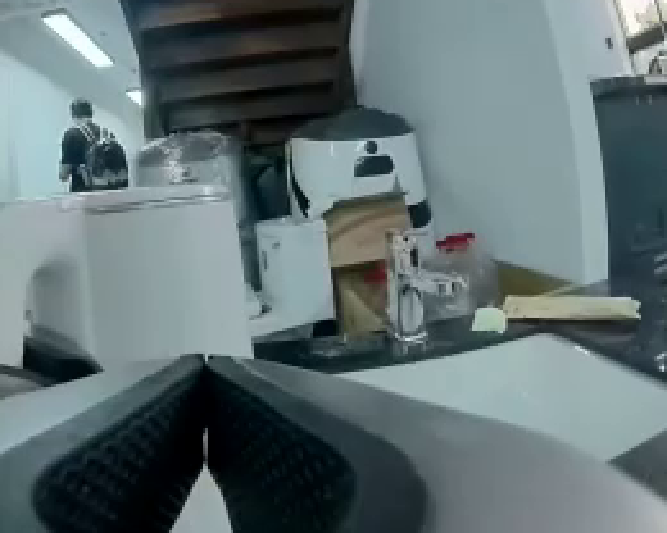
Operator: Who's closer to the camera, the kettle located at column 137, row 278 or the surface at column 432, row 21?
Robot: kettle located at column 137, row 278
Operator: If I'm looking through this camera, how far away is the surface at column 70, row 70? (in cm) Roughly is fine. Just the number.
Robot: 304
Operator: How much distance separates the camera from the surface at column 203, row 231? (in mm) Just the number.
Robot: 201
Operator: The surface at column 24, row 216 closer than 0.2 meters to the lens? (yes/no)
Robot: Yes.
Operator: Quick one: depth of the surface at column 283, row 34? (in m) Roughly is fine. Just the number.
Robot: 2.09
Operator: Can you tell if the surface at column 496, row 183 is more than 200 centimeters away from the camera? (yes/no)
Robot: No.
